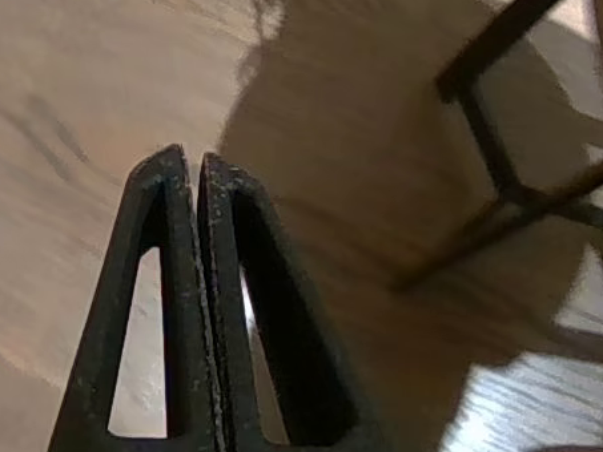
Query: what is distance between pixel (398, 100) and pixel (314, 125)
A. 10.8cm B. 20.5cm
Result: A. 10.8cm
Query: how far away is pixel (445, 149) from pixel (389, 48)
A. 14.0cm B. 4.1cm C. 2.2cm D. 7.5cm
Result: A. 14.0cm
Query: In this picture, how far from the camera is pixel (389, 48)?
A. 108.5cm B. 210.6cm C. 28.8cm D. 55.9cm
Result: A. 108.5cm
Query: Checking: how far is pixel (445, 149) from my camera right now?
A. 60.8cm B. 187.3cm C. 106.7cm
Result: C. 106.7cm
